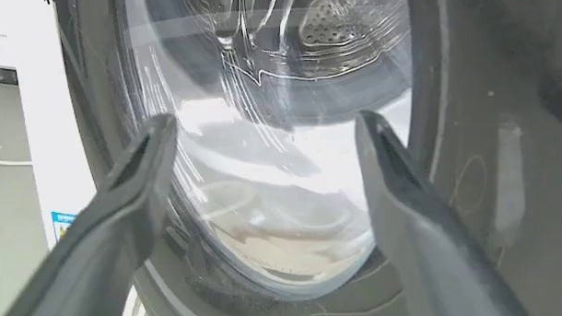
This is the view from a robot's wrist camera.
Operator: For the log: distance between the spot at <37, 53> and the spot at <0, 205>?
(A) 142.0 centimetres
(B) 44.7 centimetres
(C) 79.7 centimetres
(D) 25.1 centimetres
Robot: B
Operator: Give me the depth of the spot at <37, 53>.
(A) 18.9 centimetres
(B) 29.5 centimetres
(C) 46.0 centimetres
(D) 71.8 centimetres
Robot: C
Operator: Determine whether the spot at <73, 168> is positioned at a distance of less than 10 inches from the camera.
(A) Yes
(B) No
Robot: B
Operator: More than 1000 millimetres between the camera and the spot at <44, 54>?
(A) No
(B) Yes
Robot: A
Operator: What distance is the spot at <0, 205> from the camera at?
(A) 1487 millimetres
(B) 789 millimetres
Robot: B
